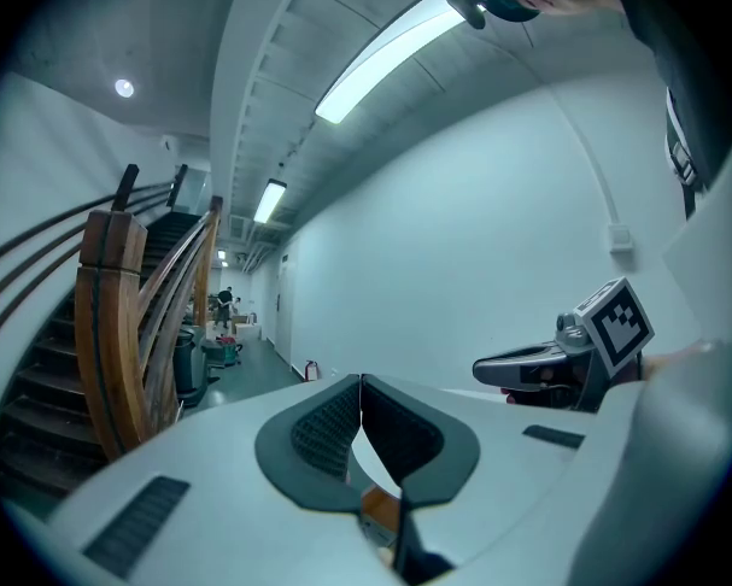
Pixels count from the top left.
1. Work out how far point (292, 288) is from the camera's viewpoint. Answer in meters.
2.776 m
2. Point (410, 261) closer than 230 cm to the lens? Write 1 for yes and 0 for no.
1
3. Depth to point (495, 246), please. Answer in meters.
0.708 m
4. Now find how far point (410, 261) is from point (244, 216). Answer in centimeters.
313.7 cm
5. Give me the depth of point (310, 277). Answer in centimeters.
222.9 cm
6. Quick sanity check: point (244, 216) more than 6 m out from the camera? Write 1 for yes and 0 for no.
0
